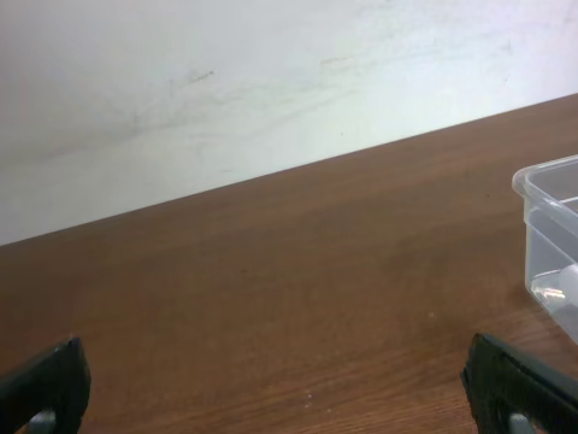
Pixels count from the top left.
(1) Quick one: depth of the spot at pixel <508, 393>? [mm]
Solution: 78 millimetres.
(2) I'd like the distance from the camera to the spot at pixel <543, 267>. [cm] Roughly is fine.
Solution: 28 centimetres.
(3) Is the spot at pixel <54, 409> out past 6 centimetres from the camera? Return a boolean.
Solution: True
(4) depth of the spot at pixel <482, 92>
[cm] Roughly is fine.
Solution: 61 centimetres.
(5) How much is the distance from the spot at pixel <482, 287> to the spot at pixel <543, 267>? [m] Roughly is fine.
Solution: 0.06 metres.
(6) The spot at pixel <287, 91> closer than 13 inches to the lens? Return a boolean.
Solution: False
